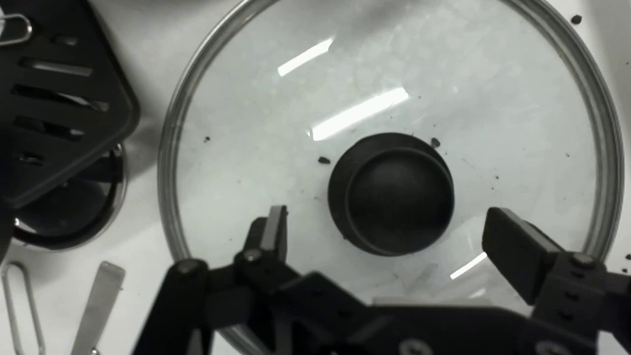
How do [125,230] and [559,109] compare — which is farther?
[125,230]

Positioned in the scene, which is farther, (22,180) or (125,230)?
(125,230)

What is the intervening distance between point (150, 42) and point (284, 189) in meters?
0.115

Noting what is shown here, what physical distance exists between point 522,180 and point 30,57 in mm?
284

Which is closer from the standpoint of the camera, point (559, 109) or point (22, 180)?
point (22, 180)

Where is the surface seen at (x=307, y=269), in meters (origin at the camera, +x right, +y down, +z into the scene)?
(-0.005, 0.056, 0.220)

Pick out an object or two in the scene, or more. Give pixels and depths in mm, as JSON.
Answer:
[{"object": "black slotted spatula", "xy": [64, 94], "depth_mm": 189}, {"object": "lid", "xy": [256, 128], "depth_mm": 212}, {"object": "knob", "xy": [392, 195], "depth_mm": 180}]

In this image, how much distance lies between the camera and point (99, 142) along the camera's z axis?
17.8cm

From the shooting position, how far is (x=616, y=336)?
0.379 feet

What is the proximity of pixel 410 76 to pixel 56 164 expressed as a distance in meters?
0.189

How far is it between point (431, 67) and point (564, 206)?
11.0cm

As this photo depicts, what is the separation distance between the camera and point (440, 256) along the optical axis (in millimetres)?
216

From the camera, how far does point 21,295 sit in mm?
229

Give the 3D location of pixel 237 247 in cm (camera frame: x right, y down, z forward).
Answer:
(-4.8, 4.2, 22.0)

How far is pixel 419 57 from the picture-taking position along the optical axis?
20.5cm

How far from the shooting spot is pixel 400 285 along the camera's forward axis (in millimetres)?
219

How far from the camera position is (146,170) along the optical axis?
0.219 meters

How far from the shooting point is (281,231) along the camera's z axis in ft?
0.440
